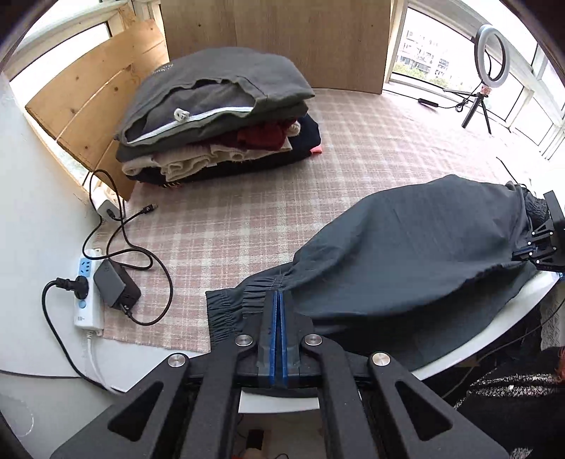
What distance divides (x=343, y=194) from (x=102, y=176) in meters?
0.360

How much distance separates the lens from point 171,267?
247 millimetres

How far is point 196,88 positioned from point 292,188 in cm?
19.0

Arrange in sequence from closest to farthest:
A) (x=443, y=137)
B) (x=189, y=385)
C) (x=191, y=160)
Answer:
(x=189, y=385) → (x=191, y=160) → (x=443, y=137)

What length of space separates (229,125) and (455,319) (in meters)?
0.357

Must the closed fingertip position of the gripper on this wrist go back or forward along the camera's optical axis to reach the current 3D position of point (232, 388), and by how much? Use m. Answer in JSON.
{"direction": "back", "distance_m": 0.077}

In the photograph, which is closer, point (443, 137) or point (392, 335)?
point (392, 335)

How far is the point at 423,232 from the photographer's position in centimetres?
23.0

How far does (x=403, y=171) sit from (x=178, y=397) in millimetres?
385

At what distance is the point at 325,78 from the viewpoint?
418 mm

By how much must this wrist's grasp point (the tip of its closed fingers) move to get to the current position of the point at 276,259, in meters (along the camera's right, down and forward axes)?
(-0.002, -0.011, 0.118)

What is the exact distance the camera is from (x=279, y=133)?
0.713 ft

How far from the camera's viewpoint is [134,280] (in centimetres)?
24.0

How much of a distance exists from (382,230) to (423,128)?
0.349 meters

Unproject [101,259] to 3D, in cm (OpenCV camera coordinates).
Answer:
(-24.9, 2.9, 22.7)

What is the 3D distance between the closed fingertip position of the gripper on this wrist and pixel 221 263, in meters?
0.136

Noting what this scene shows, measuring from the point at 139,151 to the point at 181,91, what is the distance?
92mm

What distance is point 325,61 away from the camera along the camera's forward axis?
0.379 metres

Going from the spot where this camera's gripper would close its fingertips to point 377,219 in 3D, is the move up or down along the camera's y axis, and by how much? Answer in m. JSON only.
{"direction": "up", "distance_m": 0.059}

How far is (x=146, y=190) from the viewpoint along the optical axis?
0.301 metres

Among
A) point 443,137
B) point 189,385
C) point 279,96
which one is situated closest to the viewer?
point 189,385

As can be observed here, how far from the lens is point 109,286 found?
0.655 ft

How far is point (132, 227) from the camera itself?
0.897 feet

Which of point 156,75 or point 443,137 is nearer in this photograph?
point 156,75

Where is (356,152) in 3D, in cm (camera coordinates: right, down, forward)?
(12.8, -14.4, 32.1)

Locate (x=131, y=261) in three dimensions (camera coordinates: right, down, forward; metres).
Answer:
(-0.205, 0.031, 0.251)

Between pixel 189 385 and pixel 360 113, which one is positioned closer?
pixel 189 385
